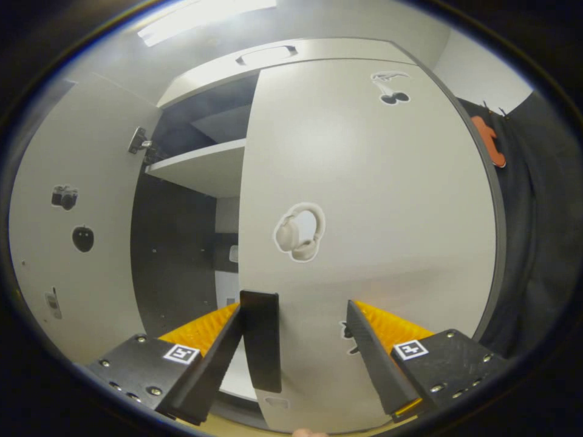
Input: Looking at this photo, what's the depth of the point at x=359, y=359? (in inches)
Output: 4.9 in
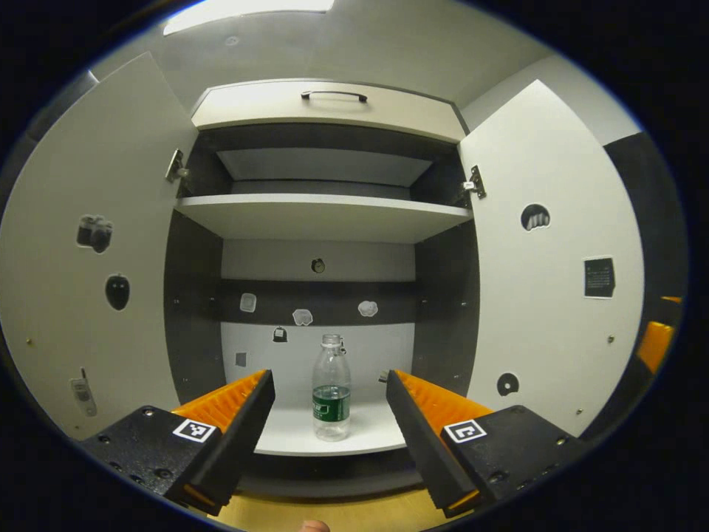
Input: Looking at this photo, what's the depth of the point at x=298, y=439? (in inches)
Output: 11.3 in
